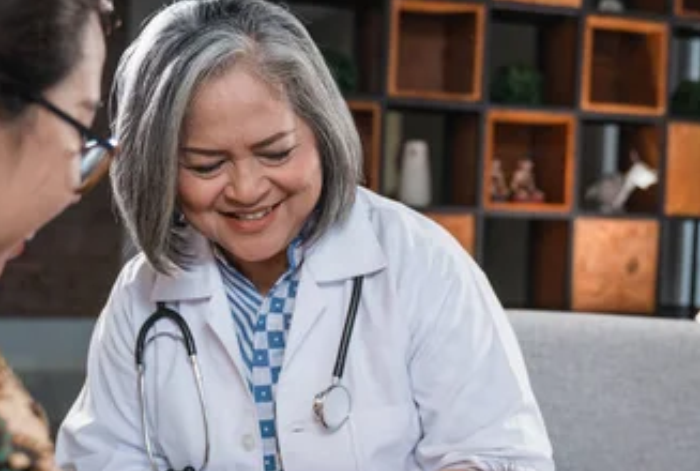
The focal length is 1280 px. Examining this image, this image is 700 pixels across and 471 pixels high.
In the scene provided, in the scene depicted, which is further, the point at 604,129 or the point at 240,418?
the point at 604,129

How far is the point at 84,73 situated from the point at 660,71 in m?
4.05

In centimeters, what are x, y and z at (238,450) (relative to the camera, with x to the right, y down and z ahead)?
(-15, 29, 172)

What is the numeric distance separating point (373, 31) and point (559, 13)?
26.7 inches

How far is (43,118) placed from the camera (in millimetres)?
878

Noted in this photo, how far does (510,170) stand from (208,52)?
3.23 meters

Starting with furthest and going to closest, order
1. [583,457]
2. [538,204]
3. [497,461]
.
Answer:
[538,204]
[583,457]
[497,461]

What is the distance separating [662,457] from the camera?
2272 millimetres

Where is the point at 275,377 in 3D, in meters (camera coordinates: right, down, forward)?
(-0.10, 0.19, 1.74)

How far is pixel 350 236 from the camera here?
5.79ft

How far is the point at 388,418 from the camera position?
5.65 feet

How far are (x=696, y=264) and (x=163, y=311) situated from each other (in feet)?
12.5

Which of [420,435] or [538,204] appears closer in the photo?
[420,435]

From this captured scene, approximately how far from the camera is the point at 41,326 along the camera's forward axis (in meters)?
6.22

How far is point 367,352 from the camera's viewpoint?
5.72ft

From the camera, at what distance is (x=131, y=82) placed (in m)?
1.74

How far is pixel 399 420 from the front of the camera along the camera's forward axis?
173 centimetres

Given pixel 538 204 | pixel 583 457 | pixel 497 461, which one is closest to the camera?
pixel 497 461

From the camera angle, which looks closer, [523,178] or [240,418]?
[240,418]

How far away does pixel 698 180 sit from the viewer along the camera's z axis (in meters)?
4.78

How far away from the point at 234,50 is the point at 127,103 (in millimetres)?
176

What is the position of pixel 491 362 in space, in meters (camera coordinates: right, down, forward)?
(0.19, 0.17, 1.71)

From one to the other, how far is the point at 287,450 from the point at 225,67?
1.66 feet
